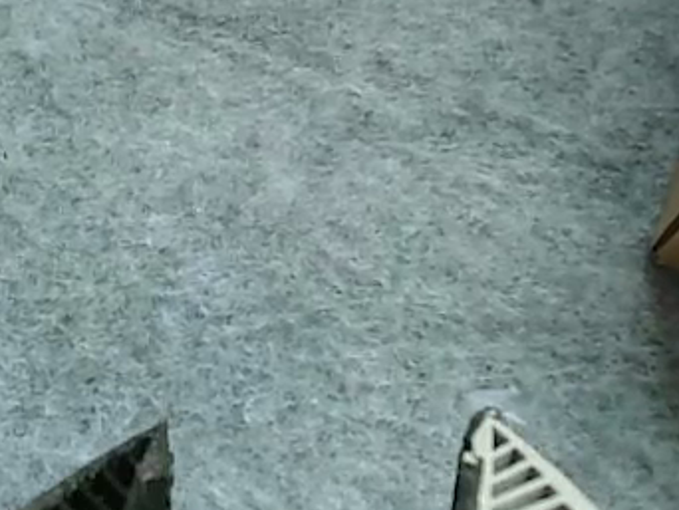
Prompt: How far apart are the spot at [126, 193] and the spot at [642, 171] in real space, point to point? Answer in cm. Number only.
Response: 11.3

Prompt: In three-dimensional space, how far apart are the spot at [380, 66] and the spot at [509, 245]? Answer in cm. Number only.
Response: 5.2

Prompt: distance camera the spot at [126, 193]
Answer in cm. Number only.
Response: 19.6

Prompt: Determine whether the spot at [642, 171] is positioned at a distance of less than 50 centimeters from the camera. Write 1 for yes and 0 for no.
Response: 1

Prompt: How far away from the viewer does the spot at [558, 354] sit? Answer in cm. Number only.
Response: 18.7

